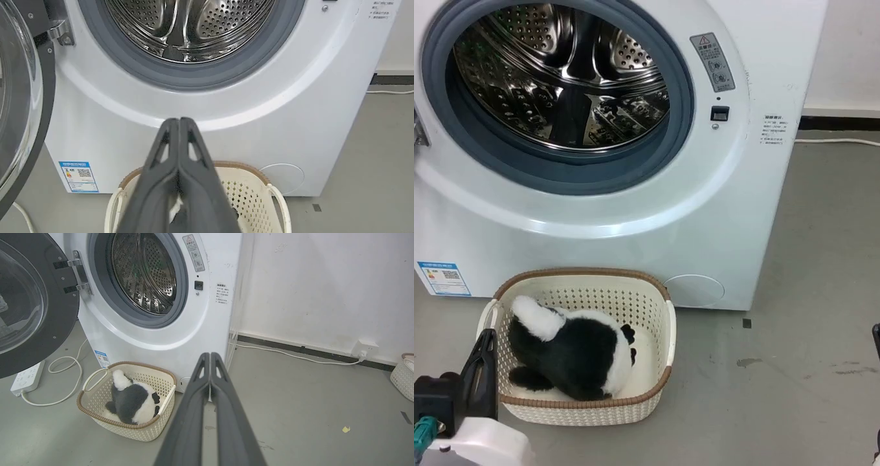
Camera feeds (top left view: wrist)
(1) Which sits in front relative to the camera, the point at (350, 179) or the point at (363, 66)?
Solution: the point at (363, 66)
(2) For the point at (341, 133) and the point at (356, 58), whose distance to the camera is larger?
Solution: the point at (341, 133)
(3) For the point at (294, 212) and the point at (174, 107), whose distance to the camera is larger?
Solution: the point at (294, 212)
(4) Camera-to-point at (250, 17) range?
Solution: about 45.2 cm
